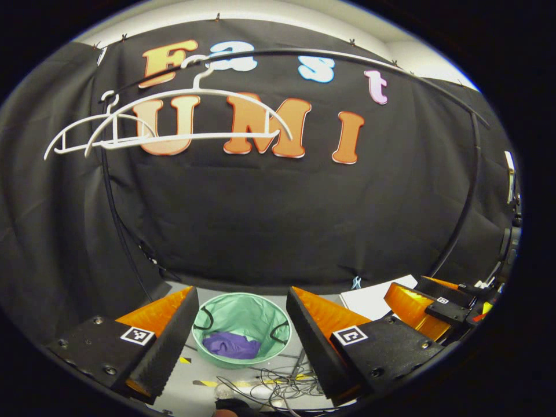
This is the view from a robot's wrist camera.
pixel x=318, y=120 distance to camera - 70.6 centimeters
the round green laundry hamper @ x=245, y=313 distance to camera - 71.9 centimeters
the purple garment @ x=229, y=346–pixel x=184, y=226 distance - 73.2 centimeters
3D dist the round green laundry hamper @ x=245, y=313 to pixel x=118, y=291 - 73.3 centimeters
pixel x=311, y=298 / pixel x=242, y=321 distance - 82.5 centimeters
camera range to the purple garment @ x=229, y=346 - 60.9 centimeters
